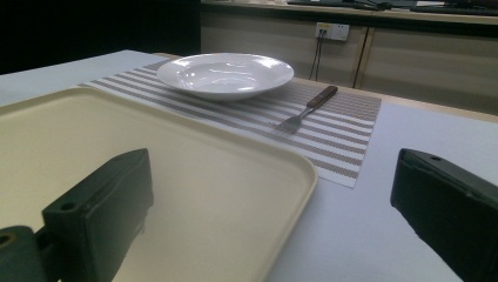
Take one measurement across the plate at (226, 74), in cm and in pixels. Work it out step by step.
True span ≈ 19.7 cm
Edges: (157, 76), (293, 76)
Apparent span = 293 - 157 = 136 px
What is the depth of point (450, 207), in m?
0.065
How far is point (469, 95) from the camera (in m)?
1.222
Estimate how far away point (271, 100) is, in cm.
38.7
